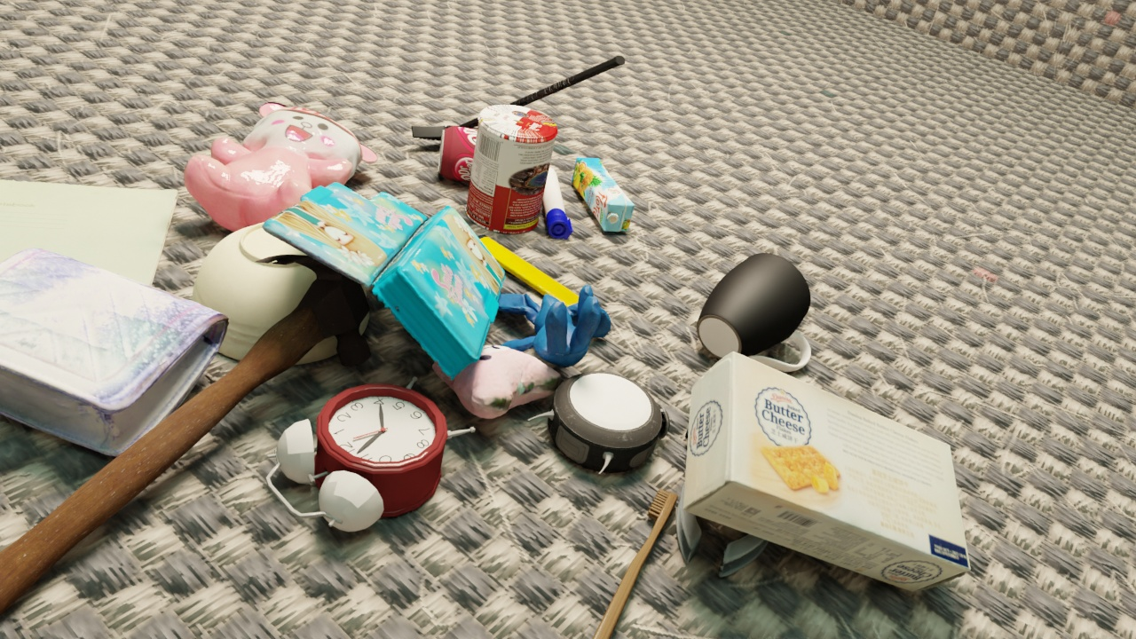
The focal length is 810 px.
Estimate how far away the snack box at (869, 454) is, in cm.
58.9
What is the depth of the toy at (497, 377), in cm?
66.9
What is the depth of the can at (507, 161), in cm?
90.8
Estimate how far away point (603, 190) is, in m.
0.969
